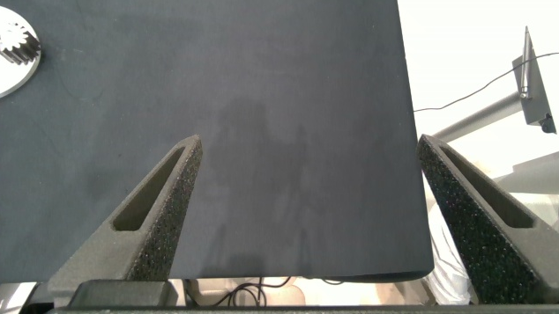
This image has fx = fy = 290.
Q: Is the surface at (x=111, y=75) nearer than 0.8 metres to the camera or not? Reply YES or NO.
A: YES
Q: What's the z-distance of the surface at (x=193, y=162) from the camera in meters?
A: 0.115 metres
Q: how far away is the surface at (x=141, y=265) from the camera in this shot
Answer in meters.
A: 0.072 metres
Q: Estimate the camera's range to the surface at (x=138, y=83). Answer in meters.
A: 0.377 metres
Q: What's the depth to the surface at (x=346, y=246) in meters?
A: 0.361 metres
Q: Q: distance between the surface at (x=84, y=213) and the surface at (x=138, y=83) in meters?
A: 0.174 metres
